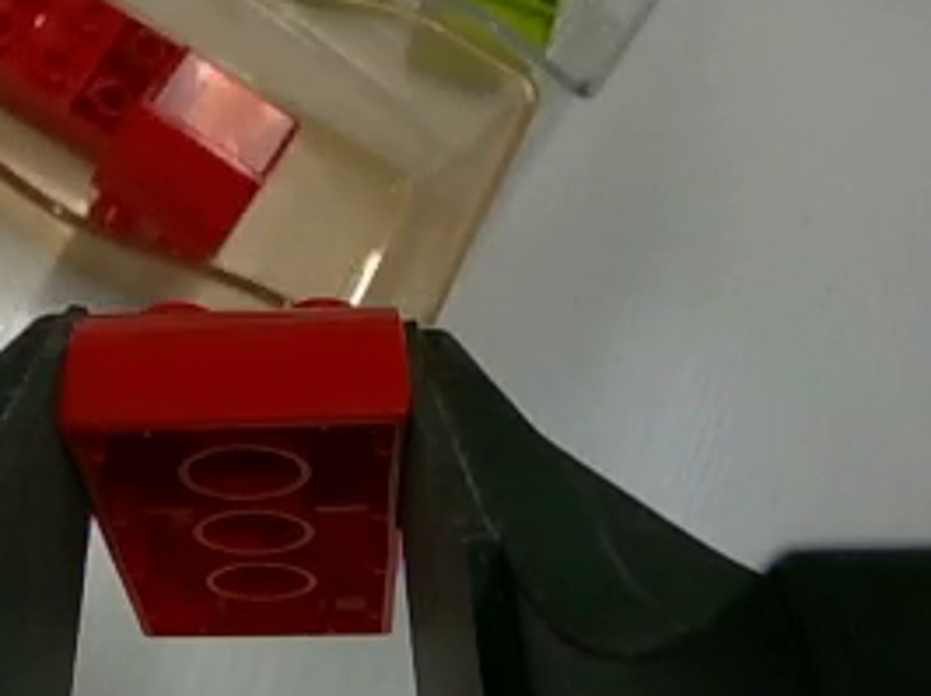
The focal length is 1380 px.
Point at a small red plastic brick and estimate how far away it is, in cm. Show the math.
Pixel: (190, 159)
Edge pixels: (140, 233), (237, 82)
Apparent size = sqrt((237 - 140)^2 + (233 - 82)^2) = 179 px
Real size: about 3.9 cm
Depth = focal length * real size / apparent size = 1380 * 3.9 / 179 = 30.1 cm
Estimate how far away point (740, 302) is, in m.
0.389
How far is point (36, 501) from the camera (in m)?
0.113
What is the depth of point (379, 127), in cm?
37.4
